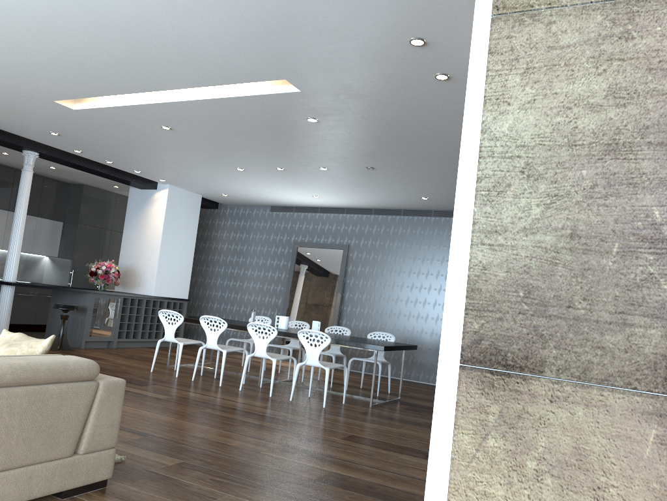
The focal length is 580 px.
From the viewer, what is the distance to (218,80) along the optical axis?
516 cm

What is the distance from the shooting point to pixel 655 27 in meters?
1.47

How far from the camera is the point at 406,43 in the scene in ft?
13.3

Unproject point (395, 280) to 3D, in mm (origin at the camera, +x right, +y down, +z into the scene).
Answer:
(1111, 529, 10318)

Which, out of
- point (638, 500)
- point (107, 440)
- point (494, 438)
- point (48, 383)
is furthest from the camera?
point (107, 440)

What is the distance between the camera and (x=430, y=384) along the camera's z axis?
979cm

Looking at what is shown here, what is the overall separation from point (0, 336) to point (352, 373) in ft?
23.4

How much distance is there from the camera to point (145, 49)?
4659 millimetres

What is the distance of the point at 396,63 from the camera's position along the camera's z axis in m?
4.39

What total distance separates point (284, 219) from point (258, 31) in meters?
7.51

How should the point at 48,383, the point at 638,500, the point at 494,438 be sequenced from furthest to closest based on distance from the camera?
the point at 48,383, the point at 494,438, the point at 638,500

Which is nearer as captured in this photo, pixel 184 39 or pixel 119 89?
pixel 184 39

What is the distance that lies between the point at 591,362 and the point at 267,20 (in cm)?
330

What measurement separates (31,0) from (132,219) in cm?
719

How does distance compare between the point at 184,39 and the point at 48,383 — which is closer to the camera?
the point at 48,383

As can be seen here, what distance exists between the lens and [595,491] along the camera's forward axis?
1393mm

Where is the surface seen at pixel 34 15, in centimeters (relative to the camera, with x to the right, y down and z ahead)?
(-221, -174, 428)

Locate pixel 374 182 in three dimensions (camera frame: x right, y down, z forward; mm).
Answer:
(614, -1000, 8568)

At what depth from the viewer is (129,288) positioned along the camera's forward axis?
1072 centimetres

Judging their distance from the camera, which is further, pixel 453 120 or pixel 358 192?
pixel 358 192

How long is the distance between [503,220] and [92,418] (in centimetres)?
246

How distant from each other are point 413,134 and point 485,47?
11.7 feet

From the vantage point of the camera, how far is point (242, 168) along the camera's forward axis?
8.62 metres
